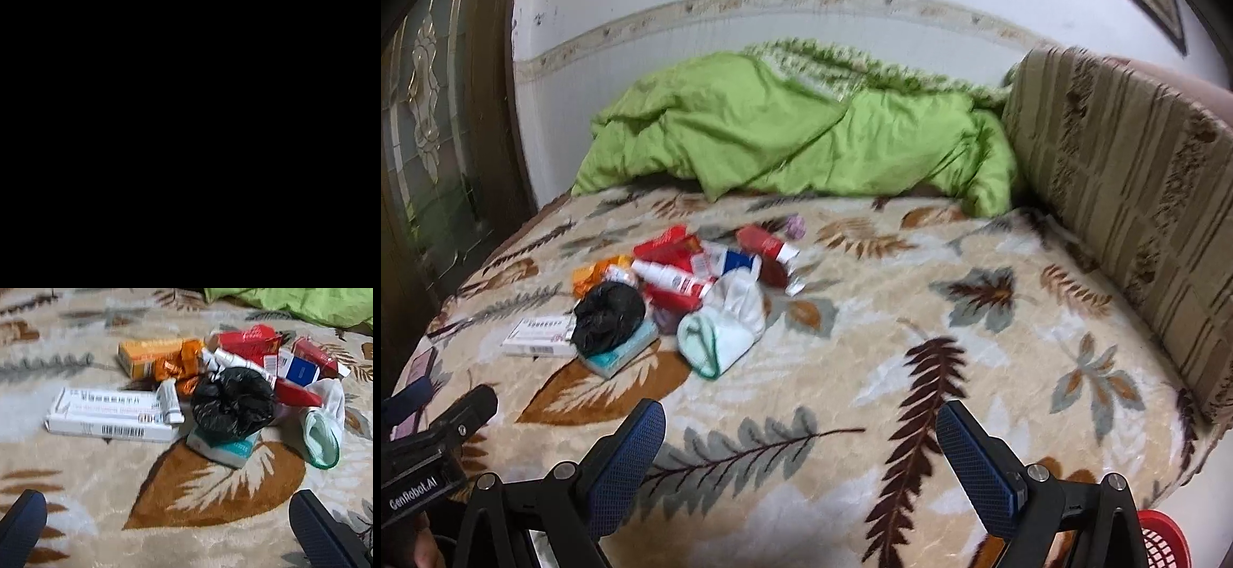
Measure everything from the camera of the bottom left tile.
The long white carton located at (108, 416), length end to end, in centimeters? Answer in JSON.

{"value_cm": 12.3}

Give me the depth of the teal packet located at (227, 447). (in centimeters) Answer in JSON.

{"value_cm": 23.6}

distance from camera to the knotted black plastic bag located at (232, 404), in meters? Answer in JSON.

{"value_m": 0.233}

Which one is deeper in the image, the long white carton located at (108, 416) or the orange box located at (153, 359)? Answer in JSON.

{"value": "orange box"}

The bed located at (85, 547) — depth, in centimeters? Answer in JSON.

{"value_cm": 17.1}

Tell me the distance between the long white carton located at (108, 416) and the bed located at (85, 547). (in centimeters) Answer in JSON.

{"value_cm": 12.0}

